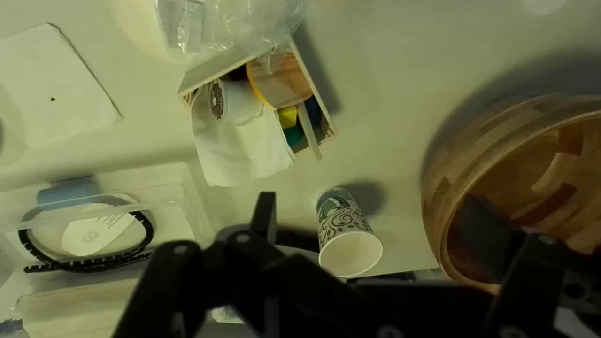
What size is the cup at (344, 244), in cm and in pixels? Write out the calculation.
Physical size ≈ 12.2 cm
Edges: (317, 201), (362, 273)
Size in pixels = √((362 − 317)² + (273 − 201)²) = 85 px
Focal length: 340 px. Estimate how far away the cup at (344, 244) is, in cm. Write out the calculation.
Distance = focal length × physical size / size in pixels = 340 × 12.2 / 85 = 48.8 cm
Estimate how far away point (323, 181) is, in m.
0.529
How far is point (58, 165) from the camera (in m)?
0.453
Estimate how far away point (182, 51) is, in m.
0.379
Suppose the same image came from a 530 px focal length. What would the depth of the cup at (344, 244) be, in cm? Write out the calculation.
Distance = focal length × physical size / size in pixels = 530 × 12.2 / 85 = 76.1 cm
